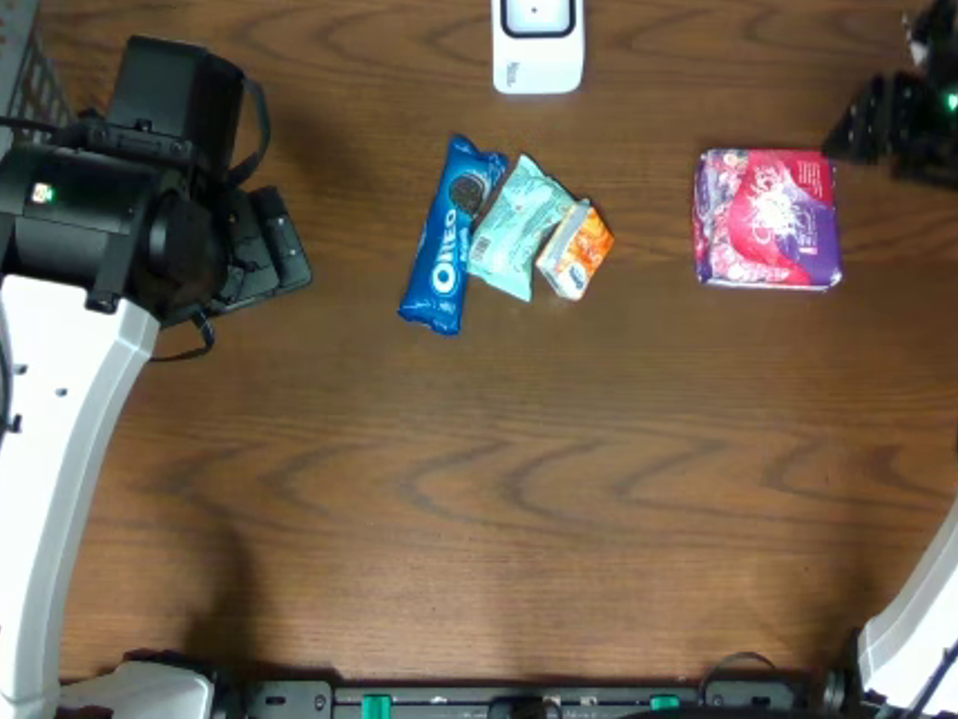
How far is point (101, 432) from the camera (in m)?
0.433
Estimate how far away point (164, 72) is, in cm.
48.0
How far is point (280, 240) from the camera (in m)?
0.601
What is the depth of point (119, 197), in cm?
42.1
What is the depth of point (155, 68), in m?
0.481
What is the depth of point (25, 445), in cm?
39.8
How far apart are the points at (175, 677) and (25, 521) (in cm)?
32.1
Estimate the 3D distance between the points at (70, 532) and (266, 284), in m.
0.214
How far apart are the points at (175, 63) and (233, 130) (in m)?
0.049
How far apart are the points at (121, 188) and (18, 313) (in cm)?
6.5
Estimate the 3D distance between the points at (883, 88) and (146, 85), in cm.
55.8
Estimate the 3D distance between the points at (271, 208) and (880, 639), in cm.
48.7
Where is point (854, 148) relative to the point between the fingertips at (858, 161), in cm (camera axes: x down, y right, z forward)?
0.2, -3.5, -8.3
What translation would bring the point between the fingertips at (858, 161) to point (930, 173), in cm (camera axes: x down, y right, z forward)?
2.2, 2.1, -9.0
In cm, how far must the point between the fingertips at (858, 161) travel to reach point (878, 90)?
9.5
